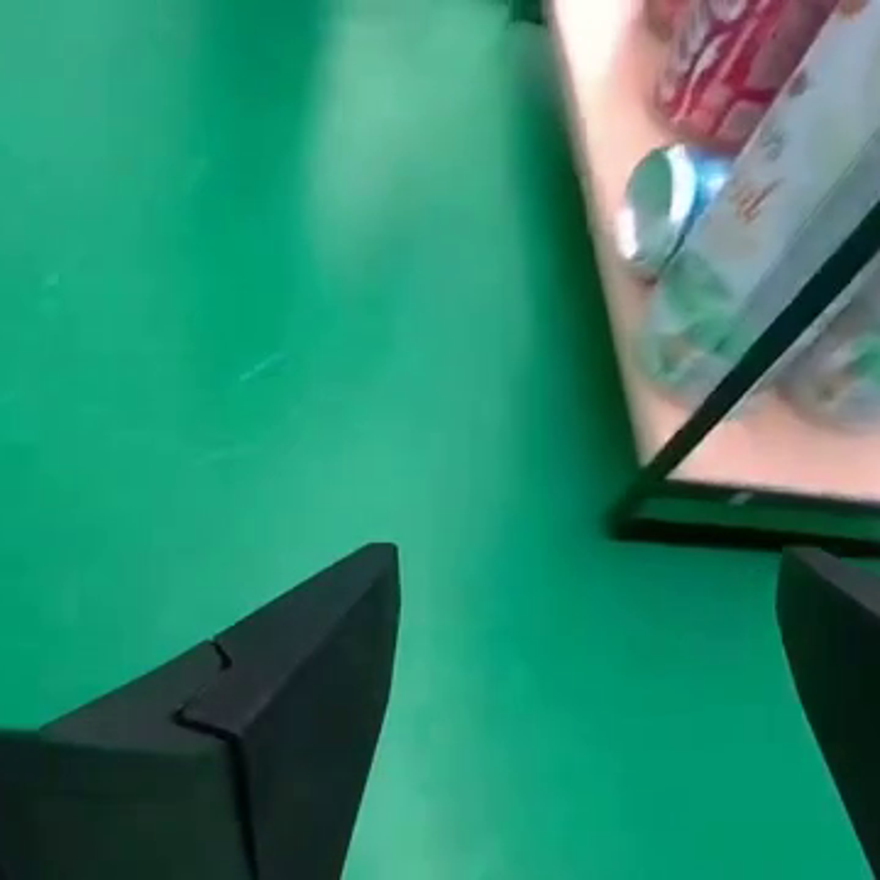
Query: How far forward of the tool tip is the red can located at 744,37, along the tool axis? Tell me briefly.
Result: 12.7 inches ahead.
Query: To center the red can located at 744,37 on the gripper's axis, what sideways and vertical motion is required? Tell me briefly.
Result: Approximately 3.8 inches right and 4.1 inches up.
